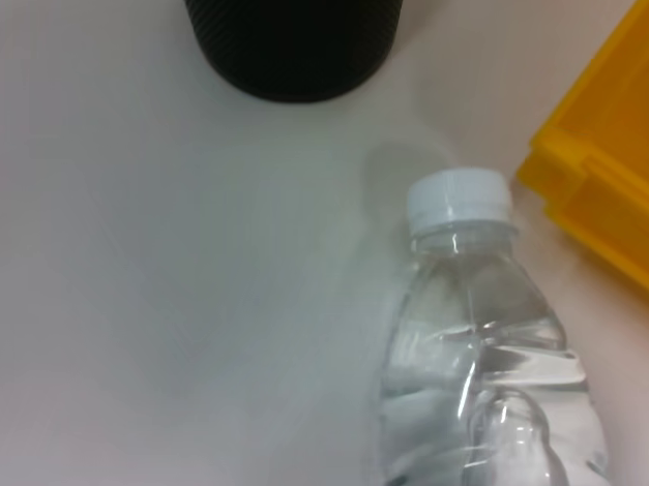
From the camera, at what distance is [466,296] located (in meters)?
0.20

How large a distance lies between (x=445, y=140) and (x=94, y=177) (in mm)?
128

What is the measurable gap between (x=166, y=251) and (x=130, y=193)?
2.5 centimetres

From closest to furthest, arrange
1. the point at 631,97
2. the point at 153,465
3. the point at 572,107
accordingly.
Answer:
the point at 572,107, the point at 153,465, the point at 631,97

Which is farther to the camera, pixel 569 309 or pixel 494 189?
pixel 569 309

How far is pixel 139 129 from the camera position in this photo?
23.2cm

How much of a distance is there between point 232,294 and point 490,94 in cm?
12.2

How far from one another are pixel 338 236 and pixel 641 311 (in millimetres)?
106

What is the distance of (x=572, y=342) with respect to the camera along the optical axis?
210 millimetres

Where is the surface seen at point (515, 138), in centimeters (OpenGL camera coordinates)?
(7.1, 3.9, -23.2)

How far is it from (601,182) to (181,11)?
6.66 inches

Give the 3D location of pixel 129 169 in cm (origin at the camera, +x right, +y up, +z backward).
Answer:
(-7.0, 2.7, -22.8)

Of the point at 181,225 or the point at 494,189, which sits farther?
the point at 181,225

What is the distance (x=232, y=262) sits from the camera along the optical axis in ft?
0.72

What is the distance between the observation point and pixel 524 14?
247 millimetres

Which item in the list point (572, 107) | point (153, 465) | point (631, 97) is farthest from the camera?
point (631, 97)

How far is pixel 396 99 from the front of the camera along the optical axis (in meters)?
0.24

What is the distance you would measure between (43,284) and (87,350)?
2.8 centimetres

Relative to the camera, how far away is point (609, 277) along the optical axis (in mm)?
216

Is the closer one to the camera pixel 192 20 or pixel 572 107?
pixel 572 107

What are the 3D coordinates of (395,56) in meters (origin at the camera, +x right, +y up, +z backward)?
(0.027, 0.072, -0.242)

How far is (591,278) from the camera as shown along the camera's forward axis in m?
0.22

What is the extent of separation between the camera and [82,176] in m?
0.23
